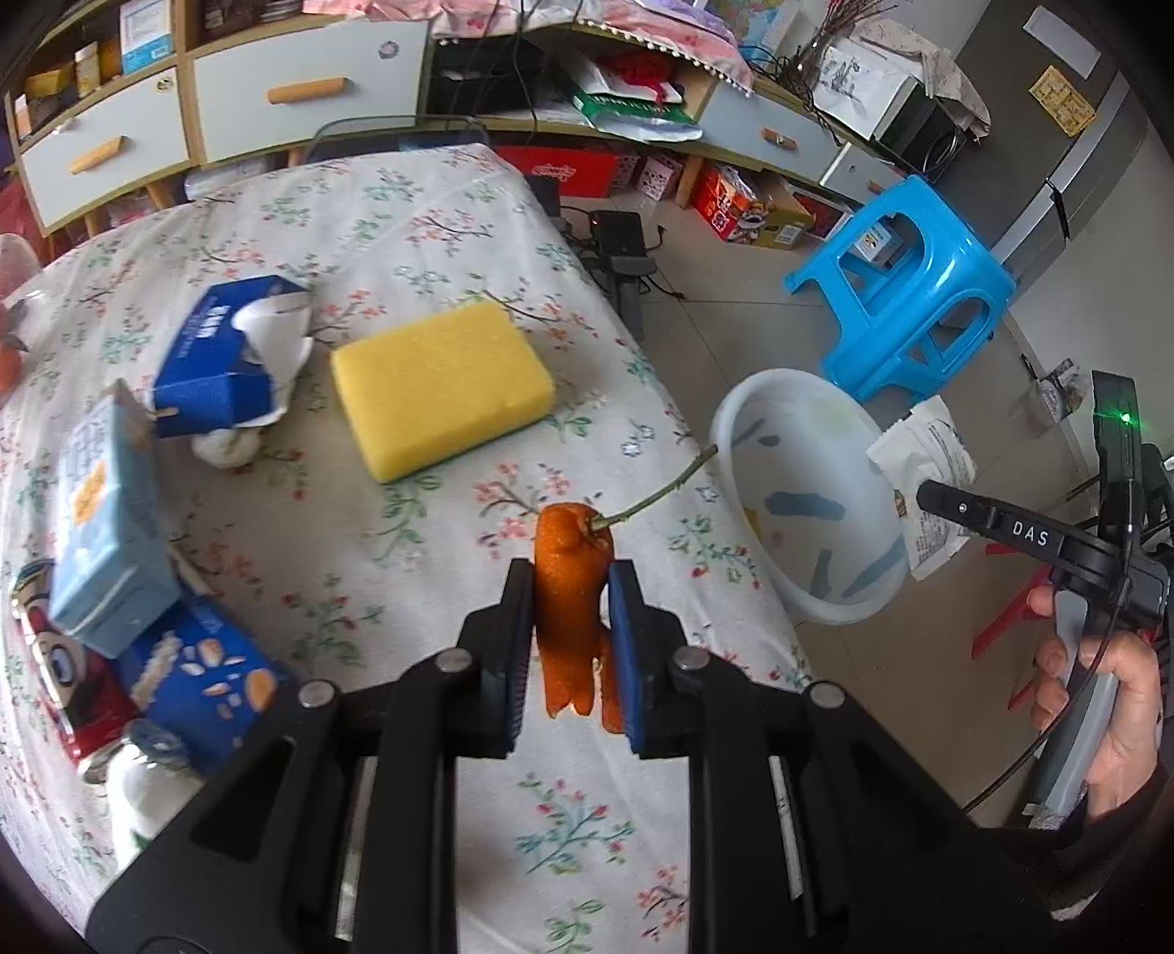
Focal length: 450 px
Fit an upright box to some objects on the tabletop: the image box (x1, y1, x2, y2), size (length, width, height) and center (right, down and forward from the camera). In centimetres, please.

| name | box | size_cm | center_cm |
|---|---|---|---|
| yellow sponge | [332, 303, 555, 482] | [8.3, 6.3, 3.0] | [-6.5, -3.6, 18.9] |

